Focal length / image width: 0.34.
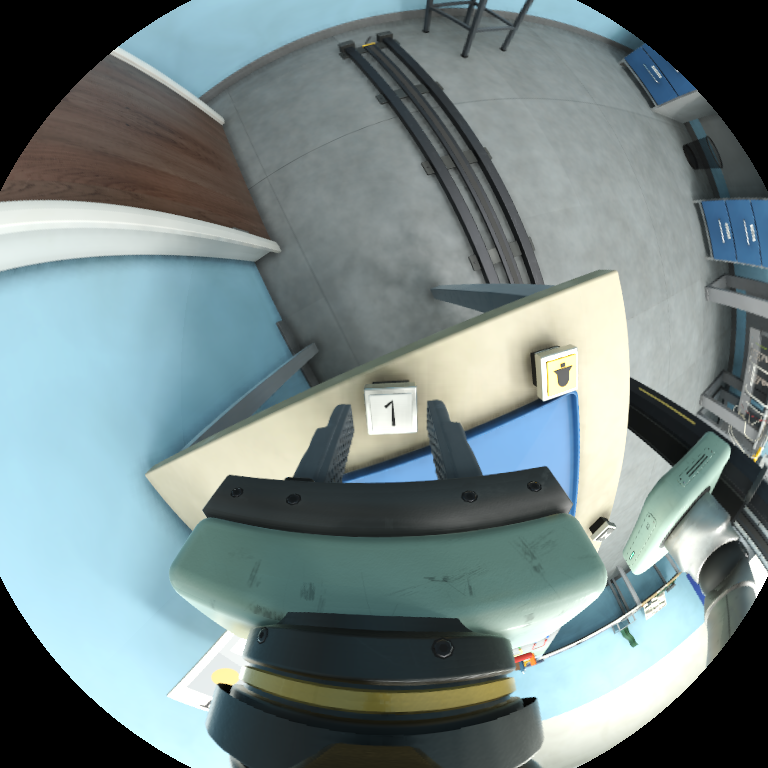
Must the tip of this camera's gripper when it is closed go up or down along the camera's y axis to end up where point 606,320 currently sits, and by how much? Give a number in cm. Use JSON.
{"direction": "up", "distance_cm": 7.5}

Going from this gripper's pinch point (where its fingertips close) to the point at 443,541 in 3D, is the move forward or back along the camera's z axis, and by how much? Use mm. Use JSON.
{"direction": "back", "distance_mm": 111}

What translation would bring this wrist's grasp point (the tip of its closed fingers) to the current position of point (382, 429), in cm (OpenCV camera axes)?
(-0.5, 1.0, 0.7)

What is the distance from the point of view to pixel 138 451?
271 millimetres

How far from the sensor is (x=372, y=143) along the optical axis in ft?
2.266

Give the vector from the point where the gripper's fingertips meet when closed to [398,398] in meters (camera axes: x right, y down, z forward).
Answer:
(0.005, -0.011, -0.001)

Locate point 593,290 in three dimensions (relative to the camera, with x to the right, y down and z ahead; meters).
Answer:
(0.169, -0.076, 0.152)

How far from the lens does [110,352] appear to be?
258mm

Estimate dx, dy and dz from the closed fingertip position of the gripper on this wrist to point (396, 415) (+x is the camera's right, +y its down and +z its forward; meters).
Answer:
(0.004, 0.000, 0.003)

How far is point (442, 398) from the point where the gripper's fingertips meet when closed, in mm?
49

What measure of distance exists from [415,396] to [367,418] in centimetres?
3.5

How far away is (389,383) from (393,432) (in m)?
0.033

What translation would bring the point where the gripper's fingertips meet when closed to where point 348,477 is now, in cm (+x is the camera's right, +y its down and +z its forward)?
(-3.4, 5.8, 4.5)

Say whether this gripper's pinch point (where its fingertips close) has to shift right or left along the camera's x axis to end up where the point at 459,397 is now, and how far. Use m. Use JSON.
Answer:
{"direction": "right", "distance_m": 0.053}

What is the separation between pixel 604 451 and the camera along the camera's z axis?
0.678 feet

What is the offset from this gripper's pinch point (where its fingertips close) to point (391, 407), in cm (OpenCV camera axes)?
(0.1, -0.5, 0.1)

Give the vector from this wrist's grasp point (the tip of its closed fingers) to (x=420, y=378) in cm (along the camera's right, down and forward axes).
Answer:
(2.3, -2.4, 2.2)

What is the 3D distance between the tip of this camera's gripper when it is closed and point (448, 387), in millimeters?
53

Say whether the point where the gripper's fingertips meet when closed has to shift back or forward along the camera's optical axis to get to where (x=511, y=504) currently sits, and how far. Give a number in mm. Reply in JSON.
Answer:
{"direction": "back", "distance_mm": 103}

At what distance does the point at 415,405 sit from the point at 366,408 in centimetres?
3.2
